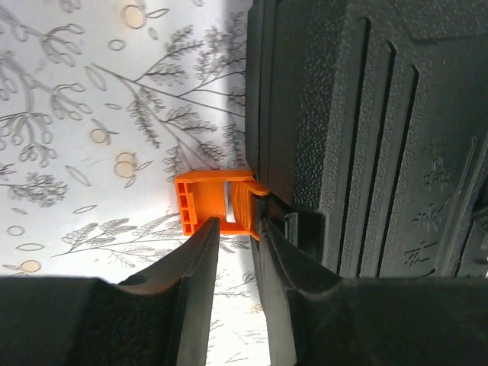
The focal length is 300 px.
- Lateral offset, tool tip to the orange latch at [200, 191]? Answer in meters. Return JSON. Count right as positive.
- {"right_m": -0.021}
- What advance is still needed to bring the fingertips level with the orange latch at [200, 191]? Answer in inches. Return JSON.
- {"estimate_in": 0.9}
